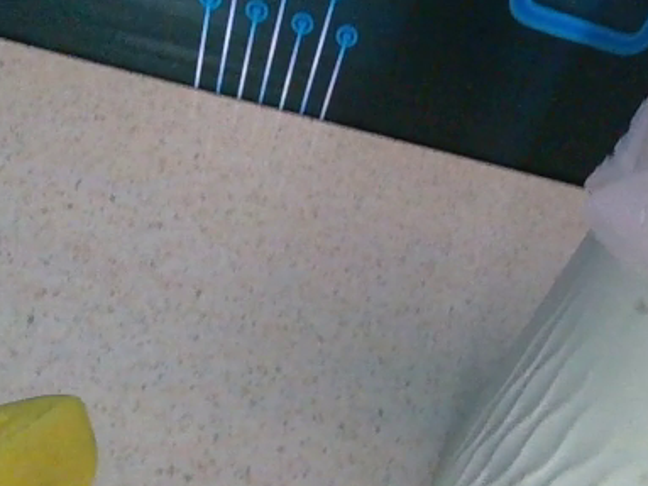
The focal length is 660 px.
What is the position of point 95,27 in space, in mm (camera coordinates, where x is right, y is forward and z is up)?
(-182, 541, 173)

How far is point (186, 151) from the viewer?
519mm

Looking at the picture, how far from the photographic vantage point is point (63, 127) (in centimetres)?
50.5

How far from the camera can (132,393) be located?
1.275 ft

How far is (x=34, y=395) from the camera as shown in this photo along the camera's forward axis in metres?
0.377

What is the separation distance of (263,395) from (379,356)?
8.2 cm

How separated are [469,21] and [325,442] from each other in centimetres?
33.2

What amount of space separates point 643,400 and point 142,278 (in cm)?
32.3

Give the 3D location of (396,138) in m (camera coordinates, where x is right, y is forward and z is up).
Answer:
(0.067, 0.594, 0.096)

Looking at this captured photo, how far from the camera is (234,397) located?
0.400m

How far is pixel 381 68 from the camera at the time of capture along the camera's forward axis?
1.784ft

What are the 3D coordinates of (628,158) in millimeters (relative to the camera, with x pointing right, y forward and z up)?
(95, 195, 26)

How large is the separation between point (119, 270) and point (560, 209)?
0.380 metres

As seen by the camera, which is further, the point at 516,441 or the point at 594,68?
the point at 594,68

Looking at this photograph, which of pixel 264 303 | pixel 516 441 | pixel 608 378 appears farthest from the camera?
pixel 264 303

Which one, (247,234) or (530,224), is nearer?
(247,234)

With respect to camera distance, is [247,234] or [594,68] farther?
[594,68]

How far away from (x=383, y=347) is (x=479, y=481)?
0.144 metres

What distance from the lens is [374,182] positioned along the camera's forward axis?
0.549m

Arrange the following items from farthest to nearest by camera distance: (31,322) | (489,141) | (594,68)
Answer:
(489,141)
(594,68)
(31,322)

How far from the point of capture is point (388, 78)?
0.551 metres

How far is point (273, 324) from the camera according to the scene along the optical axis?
0.438 metres

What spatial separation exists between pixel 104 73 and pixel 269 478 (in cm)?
35.4
